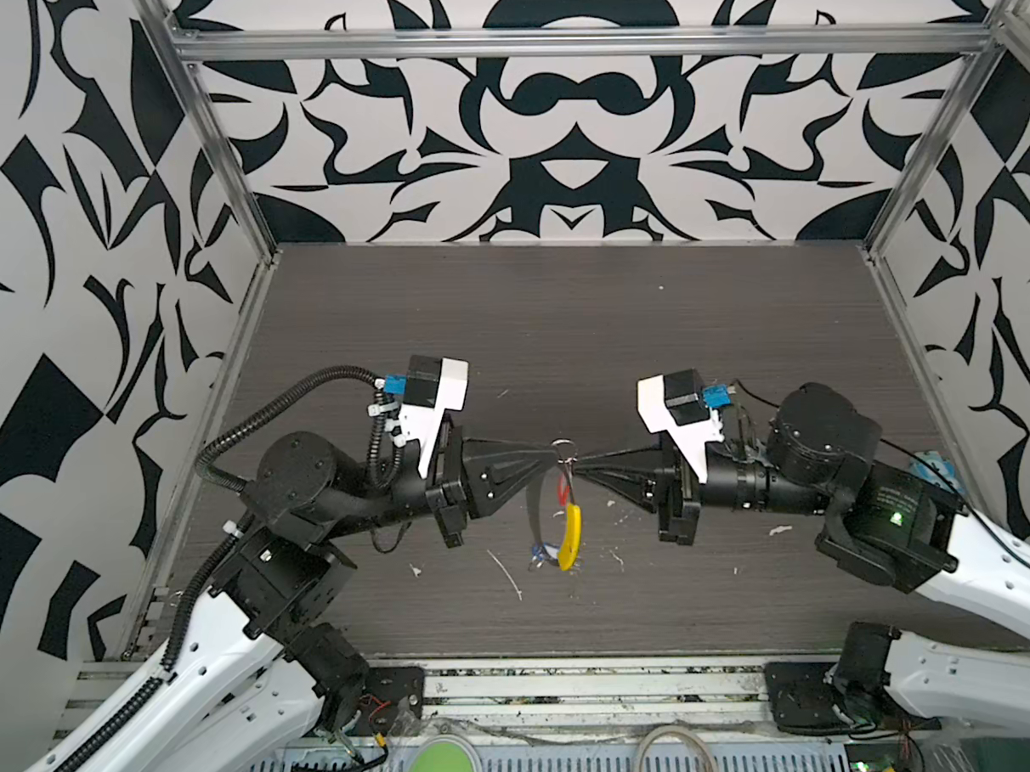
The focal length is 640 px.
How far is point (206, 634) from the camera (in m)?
0.472
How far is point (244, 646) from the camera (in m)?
0.466
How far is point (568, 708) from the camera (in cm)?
75.8
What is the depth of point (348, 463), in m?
0.488
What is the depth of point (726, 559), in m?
0.865
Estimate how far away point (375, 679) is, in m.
0.761
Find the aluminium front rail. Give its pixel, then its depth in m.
(520, 698), 0.762 m
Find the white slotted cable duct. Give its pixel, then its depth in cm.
(728, 762), 72.1 cm
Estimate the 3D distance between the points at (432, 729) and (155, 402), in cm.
59.5
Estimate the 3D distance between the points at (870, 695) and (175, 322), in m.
1.029
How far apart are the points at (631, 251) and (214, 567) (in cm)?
91.3
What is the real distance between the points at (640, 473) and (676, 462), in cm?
3.5
